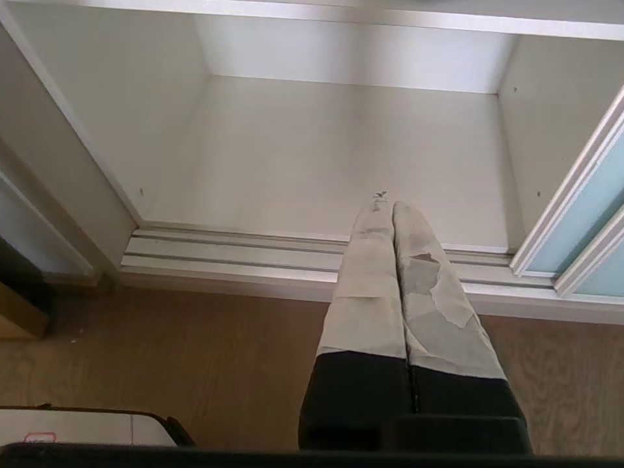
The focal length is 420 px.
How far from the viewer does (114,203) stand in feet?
2.509

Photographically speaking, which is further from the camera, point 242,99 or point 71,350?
point 242,99

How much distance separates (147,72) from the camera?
81.1cm

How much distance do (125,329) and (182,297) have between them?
114mm

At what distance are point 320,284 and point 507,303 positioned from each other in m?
0.337

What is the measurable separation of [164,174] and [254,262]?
29.4 centimetres

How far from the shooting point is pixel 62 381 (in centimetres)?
75.6

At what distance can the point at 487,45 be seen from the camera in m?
0.909

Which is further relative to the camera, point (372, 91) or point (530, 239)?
point (372, 91)

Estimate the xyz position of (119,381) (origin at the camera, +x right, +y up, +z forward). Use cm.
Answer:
(-32.9, -25.3, 74.8)

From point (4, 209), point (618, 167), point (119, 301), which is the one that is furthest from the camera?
point (119, 301)

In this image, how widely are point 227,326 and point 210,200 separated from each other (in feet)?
0.826

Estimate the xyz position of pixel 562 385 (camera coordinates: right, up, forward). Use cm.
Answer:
(43.2, -26.1, 67.9)

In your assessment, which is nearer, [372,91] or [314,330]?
[314,330]

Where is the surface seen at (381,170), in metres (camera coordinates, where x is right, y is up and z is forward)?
(0.146, 0.133, 0.865)

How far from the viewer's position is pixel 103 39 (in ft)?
2.261

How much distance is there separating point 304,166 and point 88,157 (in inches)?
15.33

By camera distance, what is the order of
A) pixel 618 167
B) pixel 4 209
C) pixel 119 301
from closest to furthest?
pixel 618 167 < pixel 4 209 < pixel 119 301

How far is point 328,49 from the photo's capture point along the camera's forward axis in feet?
3.203

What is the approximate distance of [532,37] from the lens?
0.774m

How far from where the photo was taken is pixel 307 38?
96.4 centimetres

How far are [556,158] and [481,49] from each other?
42.6 cm

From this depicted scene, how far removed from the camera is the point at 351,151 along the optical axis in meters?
0.901
